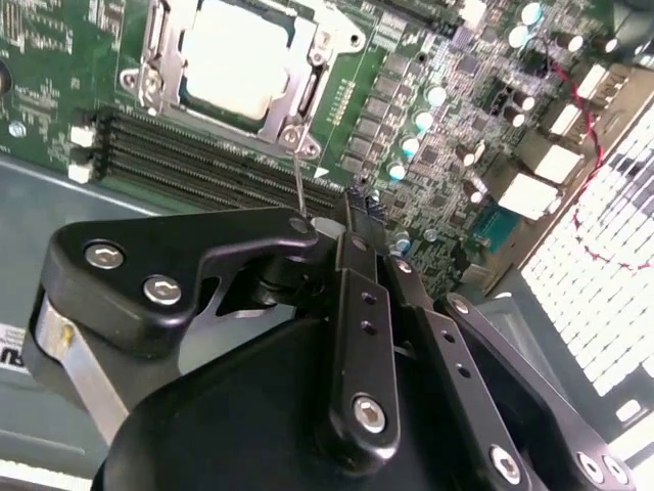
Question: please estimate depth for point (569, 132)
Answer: Roughly 18.6 centimeters from the viewpoint.

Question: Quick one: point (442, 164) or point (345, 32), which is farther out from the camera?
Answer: That would be point (442, 164).

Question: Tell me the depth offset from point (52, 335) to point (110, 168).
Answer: 14.1 centimeters more distance.

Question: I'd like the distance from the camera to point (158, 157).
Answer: Its depth is about 21.2 centimeters.

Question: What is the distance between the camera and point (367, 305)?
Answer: It's about 9.0 centimeters away.

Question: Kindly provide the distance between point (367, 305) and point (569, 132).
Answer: Around 15.6 centimeters, point to point.

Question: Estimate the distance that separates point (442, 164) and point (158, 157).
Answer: ~14.9 centimeters

